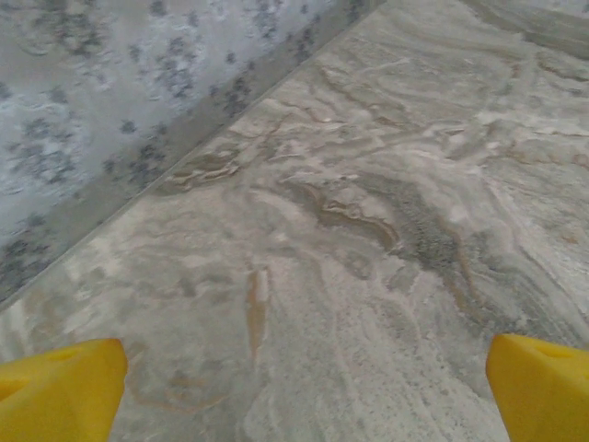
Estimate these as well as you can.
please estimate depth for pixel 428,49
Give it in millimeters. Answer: The depth is 348 millimeters.
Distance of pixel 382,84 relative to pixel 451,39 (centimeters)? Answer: It's about 11 centimeters.
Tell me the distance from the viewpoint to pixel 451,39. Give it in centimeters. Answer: The camera is 36 centimeters from pixel 451,39.
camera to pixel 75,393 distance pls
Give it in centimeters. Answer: The camera is 7 centimeters from pixel 75,393.
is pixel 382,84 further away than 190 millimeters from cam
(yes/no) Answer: Yes
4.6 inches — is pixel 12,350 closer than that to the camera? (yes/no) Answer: No
